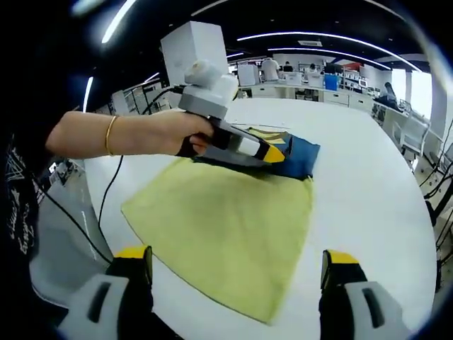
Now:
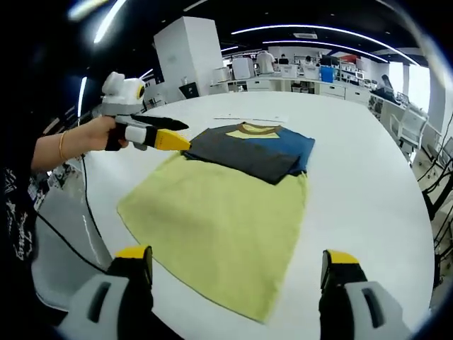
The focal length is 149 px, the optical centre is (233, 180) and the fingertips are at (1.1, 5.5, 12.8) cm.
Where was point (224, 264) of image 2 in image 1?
[231, 265]
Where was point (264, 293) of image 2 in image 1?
[270, 294]
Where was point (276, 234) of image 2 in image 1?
[283, 236]
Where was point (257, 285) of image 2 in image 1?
[264, 287]
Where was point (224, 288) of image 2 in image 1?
[229, 289]
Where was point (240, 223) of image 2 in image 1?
[247, 225]
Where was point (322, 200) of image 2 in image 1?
[327, 204]
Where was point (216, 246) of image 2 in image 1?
[223, 246]
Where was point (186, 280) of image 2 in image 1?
[190, 280]
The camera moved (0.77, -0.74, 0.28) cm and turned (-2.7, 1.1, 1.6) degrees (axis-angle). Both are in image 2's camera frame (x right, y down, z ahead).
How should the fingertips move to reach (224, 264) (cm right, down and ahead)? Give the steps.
Same point in image 1: (231, 265)
Lens distortion: too large to triangulate
Depth by eye ≈ 16.4 cm
Right of the camera ≈ -1.1 cm
Down from the camera ≈ 10.4 cm
From the fingertips = (right, down, depth) - fingertips = (-1.1, 10.4, 16.4) - (1.1, 5.5, 12.8) = (-2.2, 4.9, 3.6) cm
Between the fingers? no
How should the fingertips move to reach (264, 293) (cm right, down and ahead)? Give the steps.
Same point in image 1: (270, 294)
Lens distortion: significant, but it mostly cancels in the depth
Corrected for the turn = (270, 294) rotated by (2.7, -1.1, -1.6) degrees = (269, 282)
Shift in y = 282 - 293 = -11 px
Pixels from centre = 282 - 180 = 102 px
Depth = (focal length × move down - pixels from centre × move ahead) / shift = (149 × (-0.74) - 102 × 0.28) / (-11) = (-110.26 - 28.56) / (-11) = -138.82 / (-11) = 12.6 cm
Right of the camera ≈ 3.3 cm
Down from the camera ≈ 12.3 cm
From the fingertips = (right, down, depth) - fingertips = (3.3, 12.3, 12.6) - (1.1, 5.5, 12.8) = (2.2, 6.8, -0.2) cm
Between the fingers? no
